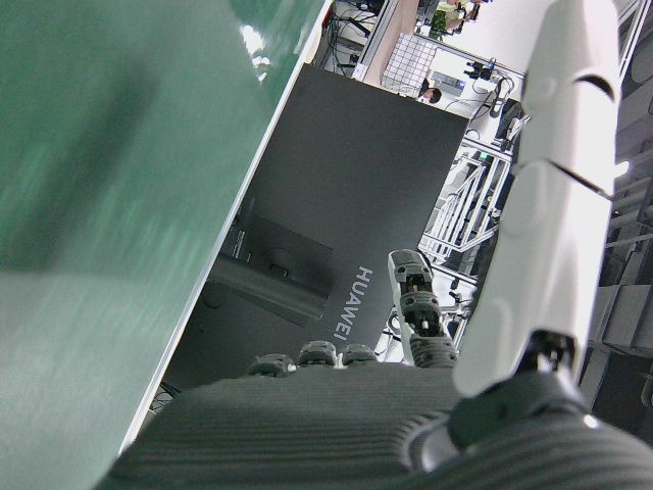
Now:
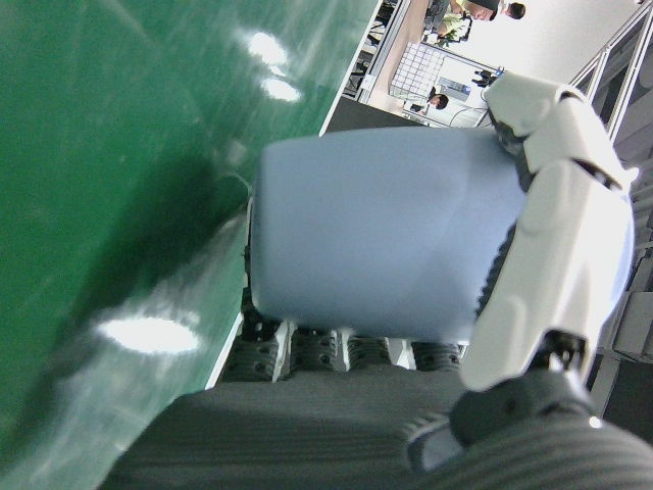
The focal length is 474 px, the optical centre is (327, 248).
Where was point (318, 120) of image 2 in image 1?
[284, 68]
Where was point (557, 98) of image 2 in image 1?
moved
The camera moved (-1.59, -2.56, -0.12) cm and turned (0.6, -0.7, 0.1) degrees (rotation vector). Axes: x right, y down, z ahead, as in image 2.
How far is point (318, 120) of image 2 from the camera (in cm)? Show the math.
Same point in image 1: (284, 68)
Lens distortion: small
With the camera's turn undone = (284, 68) rotated by (-0.6, 0.7, -0.1) degrees = (290, 74)
Parallax in y = 74 − 120 = -46 px
Pixels from centre = 74 − 248 = -174 px
Depth = (focal length × move down − pixels from centre × move ahead) / parallax = (474 × (-2.56) − (-174) × (-0.12)) / (-46) = (-1213.44 − 20.88) / (-46) = -1234.32 / (-46) = 26.8 cm
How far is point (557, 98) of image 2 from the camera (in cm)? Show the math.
Same point in image 1: it moved, so can't triangulate
Depth by eye ≈ 9.9 cm
